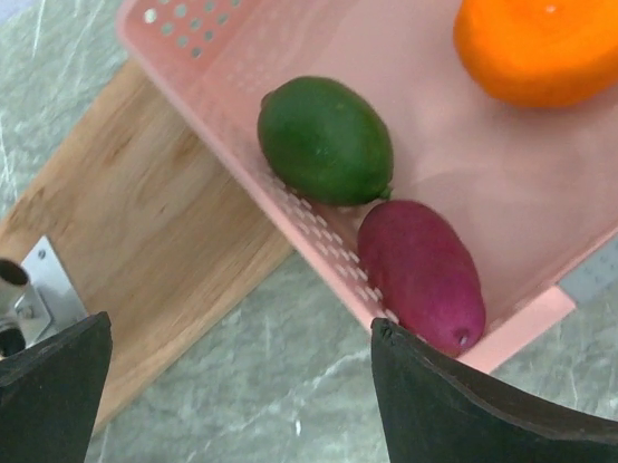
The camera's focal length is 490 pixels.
Q1. Which half of the photo should I crop off to keep the wooden board at (142, 212), left or right?
A1. Right.

Q2. Which way should the camera pan to bring the pink basket at (556, 212) to the middle of the frame: left or right?
A2. Right.

Q3. To place a caption next to the green fruit at (325, 141) outside the gap between the green fruit at (325, 141) and the gripper, should it sit to the right or left of the green fruit at (325, 141)?
A3. Right.

Q4. To approach the green fruit at (325, 141) from its side facing away from the gripper, should you come in from the left or right, in the camera's view?
A4. Right.

